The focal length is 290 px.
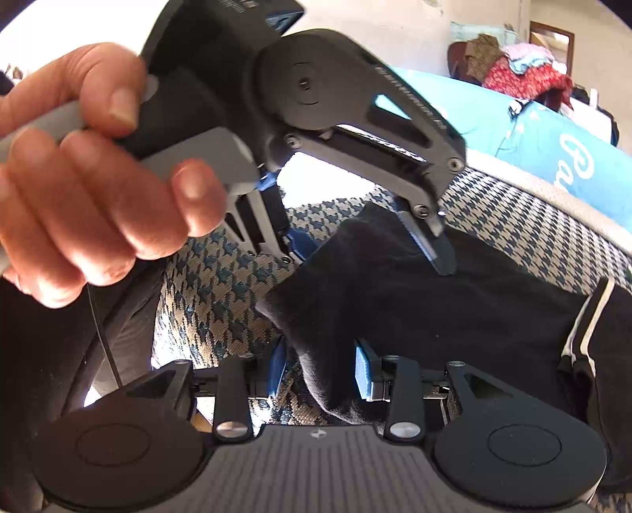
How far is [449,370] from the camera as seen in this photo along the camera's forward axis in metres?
0.083

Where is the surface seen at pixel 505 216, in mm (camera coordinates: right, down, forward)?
(252, -78, 332)

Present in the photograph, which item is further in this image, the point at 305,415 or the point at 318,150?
the point at 305,415

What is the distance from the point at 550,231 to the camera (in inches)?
12.27

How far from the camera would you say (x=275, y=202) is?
161 millimetres

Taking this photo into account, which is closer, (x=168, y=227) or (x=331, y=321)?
(x=168, y=227)

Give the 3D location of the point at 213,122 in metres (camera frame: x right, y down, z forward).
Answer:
(-0.042, -0.061, 0.101)

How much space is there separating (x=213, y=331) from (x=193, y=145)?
0.452 feet

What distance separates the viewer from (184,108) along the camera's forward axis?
91 mm

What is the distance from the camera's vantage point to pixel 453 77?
1.195m

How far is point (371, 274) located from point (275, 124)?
0.132 metres

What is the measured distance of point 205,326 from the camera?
7.95 inches

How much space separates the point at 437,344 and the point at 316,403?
8.3 centimetres

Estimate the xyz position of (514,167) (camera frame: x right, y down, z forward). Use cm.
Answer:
(35.7, -19.5, 42.2)

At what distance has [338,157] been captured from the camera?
0.374ft

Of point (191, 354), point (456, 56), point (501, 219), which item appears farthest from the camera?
point (456, 56)

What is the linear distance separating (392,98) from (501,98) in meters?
0.549

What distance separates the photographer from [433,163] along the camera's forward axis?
0.100 meters

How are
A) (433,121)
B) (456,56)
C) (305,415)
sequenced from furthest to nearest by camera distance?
(456,56) → (305,415) → (433,121)

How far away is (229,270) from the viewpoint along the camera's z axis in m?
0.229

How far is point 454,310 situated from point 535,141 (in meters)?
0.456

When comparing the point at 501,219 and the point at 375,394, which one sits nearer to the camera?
the point at 375,394

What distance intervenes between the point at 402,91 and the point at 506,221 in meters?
0.324
